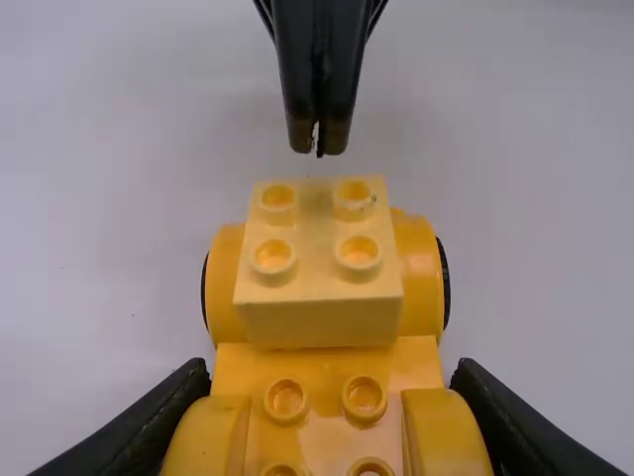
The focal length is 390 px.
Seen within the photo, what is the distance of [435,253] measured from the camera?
89 mm

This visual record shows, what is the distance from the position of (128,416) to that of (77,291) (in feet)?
0.25

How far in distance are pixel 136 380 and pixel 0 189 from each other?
0.11 metres

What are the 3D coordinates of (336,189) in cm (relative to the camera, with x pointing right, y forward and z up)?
(0.2, 8.7, 1.2)

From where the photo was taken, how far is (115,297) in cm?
12.2

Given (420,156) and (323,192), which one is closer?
(323,192)

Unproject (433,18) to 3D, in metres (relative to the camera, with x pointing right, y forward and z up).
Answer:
(0.067, 0.238, 0.139)

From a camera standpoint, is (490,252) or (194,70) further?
(194,70)

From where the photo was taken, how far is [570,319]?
0.362ft

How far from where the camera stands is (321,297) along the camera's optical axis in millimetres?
73

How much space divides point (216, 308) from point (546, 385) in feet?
0.28

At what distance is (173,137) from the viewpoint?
17.3 cm

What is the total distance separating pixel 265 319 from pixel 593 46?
238 millimetres

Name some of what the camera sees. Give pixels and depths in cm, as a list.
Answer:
- paler yellow four-stud block [320,324]: 7.8 cm
- black-rimmed wheel [442,282]: 8.8 cm

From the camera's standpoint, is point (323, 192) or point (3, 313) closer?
point (323, 192)

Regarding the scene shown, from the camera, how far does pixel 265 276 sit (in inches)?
2.92

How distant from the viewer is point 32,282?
12.7cm

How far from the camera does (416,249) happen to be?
0.09 metres
